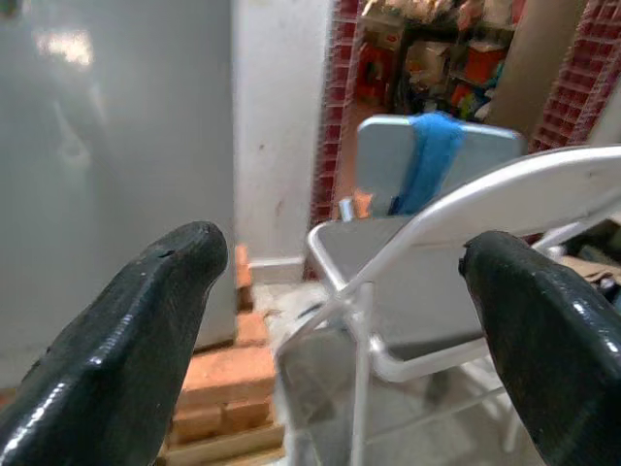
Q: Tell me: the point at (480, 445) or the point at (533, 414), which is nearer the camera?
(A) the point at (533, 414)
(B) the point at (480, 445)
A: (A) the point at (533, 414)
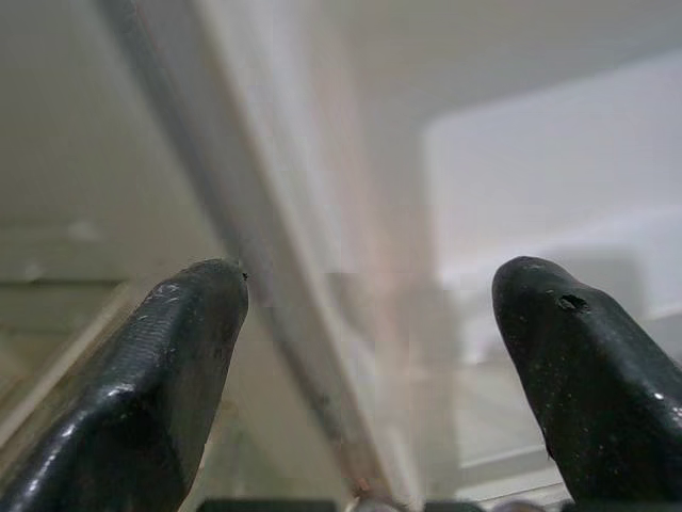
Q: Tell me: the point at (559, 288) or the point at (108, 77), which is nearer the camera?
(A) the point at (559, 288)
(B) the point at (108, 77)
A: (A) the point at (559, 288)
